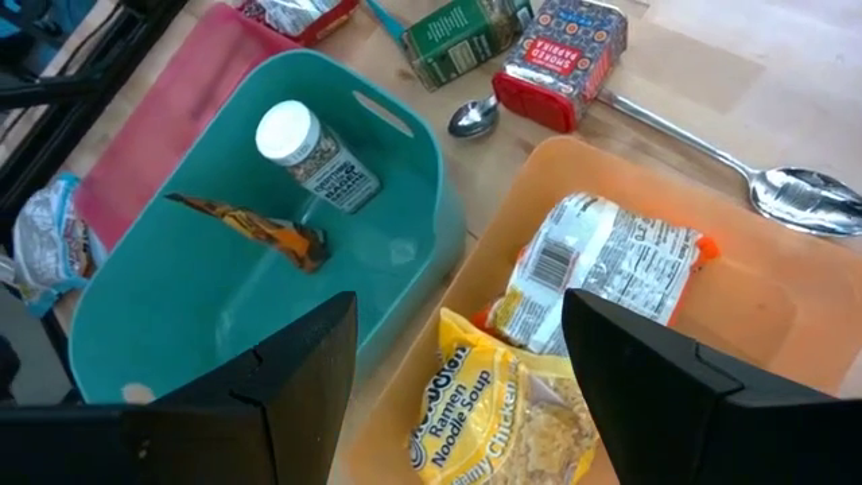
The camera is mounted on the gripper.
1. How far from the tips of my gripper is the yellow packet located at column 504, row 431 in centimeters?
18.1 centimetres
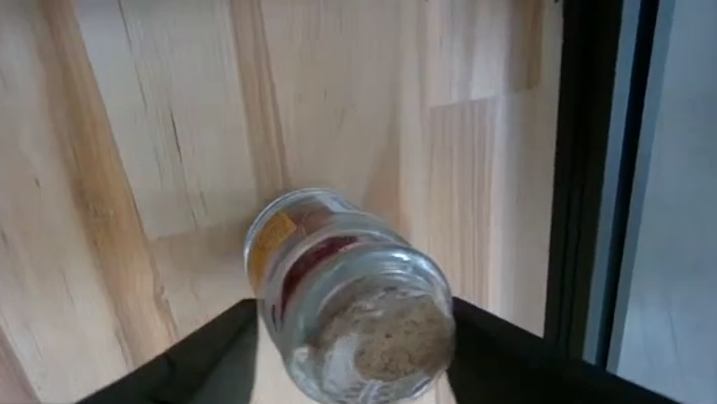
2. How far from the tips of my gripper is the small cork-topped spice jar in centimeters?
3.0 centimetres
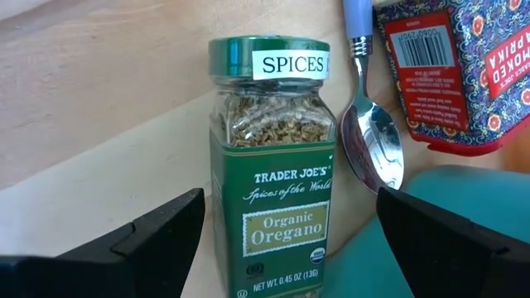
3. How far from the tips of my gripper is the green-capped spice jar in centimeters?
4.0 centimetres
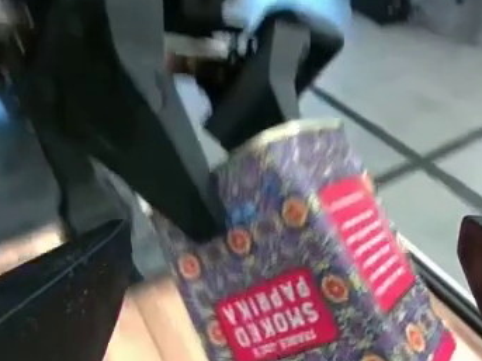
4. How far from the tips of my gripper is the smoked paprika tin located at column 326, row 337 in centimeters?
2.9 centimetres
